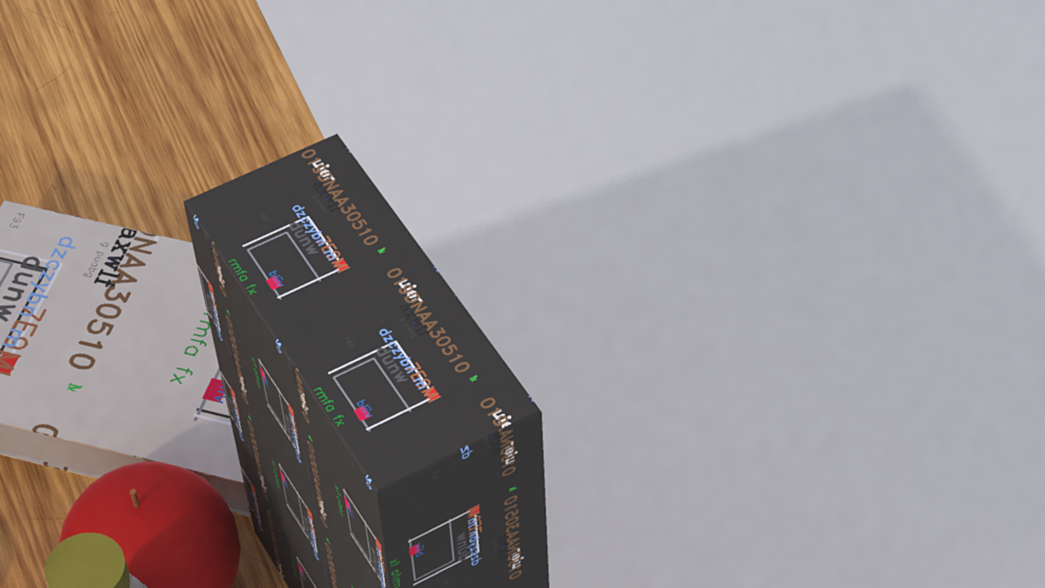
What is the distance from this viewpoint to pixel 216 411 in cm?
107.0

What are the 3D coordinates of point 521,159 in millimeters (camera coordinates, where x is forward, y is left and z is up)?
(2319, 1, 129)

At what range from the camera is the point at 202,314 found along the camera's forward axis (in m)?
1.105

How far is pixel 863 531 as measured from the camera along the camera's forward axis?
2.044 metres

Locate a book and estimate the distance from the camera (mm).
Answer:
(108,352), 1093 mm

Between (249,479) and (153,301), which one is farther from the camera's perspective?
(153,301)

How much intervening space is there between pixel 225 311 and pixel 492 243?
1.353m

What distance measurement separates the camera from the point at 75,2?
1273 mm

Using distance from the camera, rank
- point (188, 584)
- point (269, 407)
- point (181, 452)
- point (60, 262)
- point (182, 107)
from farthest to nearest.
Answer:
point (182, 107) > point (60, 262) > point (181, 452) > point (188, 584) > point (269, 407)

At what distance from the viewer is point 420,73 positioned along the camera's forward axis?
94.28 inches

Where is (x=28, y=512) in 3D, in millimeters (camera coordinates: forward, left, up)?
(1072, 219, -97)

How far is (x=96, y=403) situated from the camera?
107.5 centimetres

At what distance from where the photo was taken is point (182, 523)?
3.242 feet

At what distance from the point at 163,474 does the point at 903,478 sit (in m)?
1.176

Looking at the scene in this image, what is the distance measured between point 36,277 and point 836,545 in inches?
41.75

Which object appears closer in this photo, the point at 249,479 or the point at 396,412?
the point at 396,412

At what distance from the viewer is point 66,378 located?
1.084 metres

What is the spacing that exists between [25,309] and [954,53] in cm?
145.7
